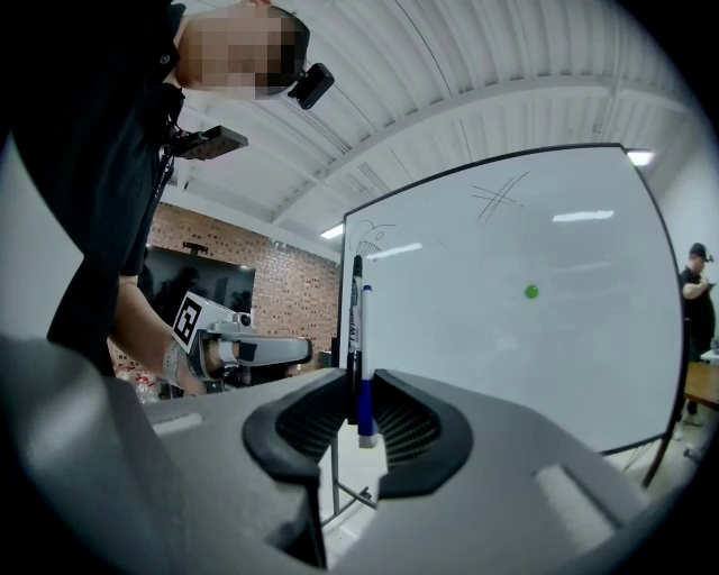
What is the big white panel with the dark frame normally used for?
It is used for writing and drawing on with markers that can be wiped off.
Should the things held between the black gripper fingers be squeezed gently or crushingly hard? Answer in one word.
Gently
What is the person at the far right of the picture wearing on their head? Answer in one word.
Cap
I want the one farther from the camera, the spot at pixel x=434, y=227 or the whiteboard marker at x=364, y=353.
spot at pixel x=434, y=227
